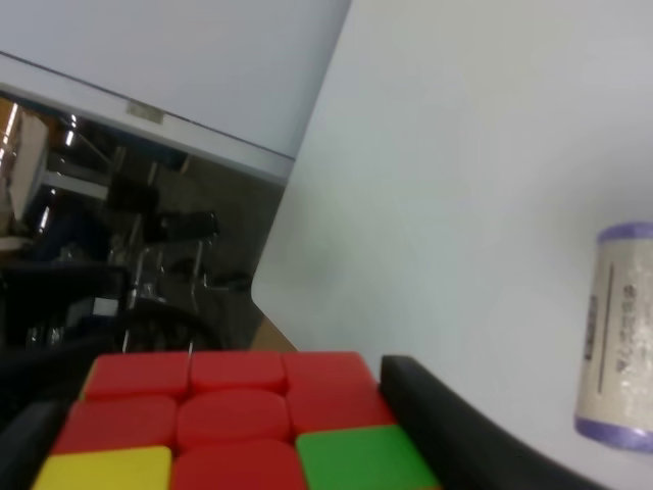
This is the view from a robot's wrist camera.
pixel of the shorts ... No shorts in view.
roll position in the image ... (x=618, y=336)
